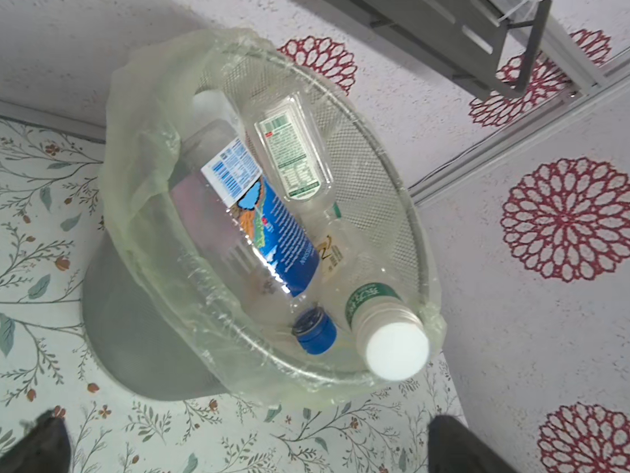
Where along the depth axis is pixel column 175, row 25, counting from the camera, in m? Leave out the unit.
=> 0.433
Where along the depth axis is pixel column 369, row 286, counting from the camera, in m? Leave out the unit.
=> 0.272
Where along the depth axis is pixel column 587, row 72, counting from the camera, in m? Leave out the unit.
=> 0.667
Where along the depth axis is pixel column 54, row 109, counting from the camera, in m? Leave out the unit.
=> 0.476
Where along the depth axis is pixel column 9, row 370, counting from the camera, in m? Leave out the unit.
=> 0.331
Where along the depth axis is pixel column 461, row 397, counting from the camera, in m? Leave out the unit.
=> 0.862
